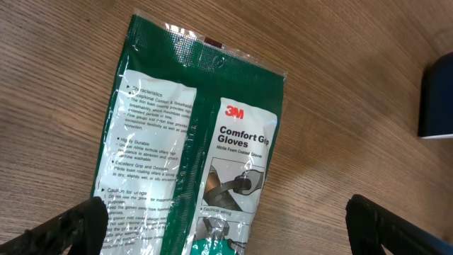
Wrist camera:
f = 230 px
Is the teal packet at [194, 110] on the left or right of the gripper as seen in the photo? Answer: Left.
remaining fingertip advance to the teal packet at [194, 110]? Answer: 9.0 centimeters.
